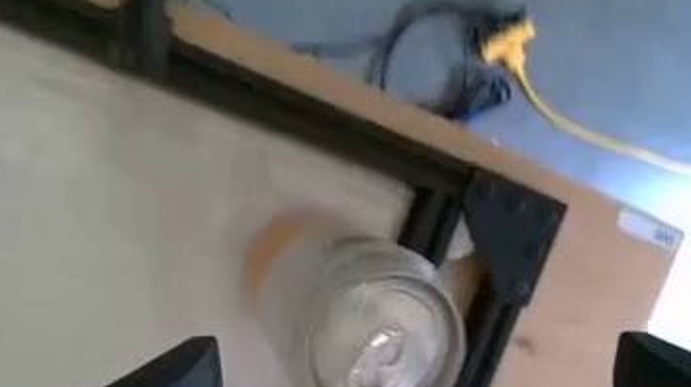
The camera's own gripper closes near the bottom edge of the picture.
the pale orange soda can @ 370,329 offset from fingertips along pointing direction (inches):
3.5
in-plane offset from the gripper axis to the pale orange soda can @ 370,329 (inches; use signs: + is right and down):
-0.4, 1.4
